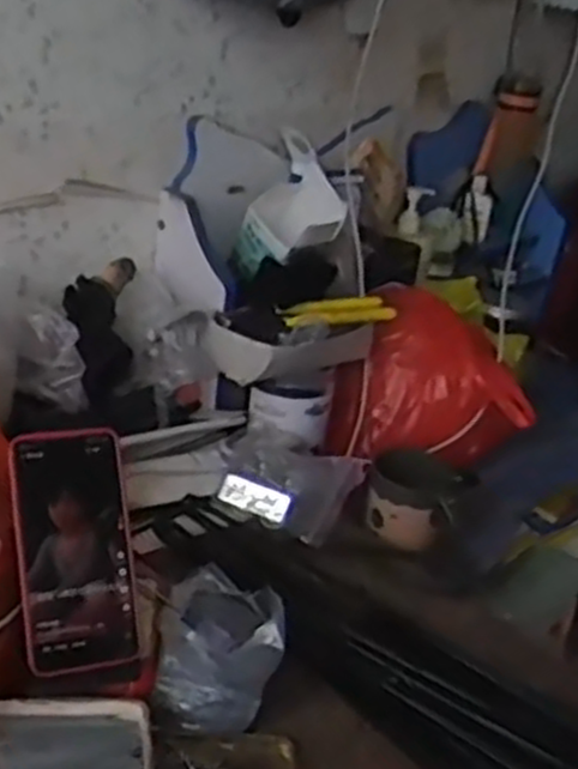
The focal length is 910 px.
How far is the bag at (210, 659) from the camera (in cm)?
68.4
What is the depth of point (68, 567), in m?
0.624
